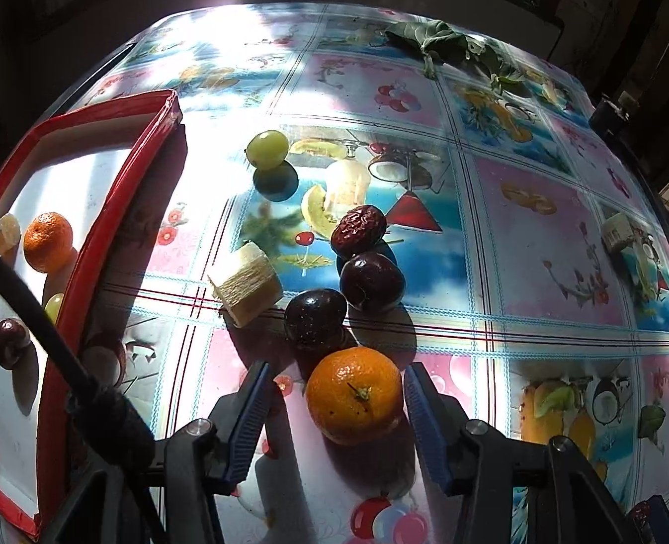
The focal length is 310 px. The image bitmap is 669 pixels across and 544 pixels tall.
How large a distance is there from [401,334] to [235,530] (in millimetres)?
116

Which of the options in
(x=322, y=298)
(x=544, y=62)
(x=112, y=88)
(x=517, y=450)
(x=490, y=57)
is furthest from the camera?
(x=544, y=62)

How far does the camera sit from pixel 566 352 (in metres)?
0.135

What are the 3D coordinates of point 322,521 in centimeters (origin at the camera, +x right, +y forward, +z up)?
(-0.5, 9.4, -10.0)

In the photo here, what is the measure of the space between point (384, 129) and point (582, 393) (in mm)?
220

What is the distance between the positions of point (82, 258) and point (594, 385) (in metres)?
0.289

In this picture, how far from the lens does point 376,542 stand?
0.089 metres

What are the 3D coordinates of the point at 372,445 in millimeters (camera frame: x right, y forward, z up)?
(15, 111, -71)

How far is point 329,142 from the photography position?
19.3 centimetres

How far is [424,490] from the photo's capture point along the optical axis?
0.102m

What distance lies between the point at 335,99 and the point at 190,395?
9.01 inches

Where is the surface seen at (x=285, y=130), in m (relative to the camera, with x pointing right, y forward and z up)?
(-0.034, 0.197, 0.100)

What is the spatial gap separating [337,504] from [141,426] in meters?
0.084

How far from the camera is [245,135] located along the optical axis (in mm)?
193

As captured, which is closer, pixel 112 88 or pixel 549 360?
pixel 549 360

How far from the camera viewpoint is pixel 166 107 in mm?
165

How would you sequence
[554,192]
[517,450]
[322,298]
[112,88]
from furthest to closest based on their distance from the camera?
[112,88]
[554,192]
[322,298]
[517,450]

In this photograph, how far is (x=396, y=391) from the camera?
9.7cm

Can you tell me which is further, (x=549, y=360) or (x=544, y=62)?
(x=544, y=62)

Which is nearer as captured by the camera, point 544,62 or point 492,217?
point 492,217

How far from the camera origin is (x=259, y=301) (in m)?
0.121

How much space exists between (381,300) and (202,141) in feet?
0.551

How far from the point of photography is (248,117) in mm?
204
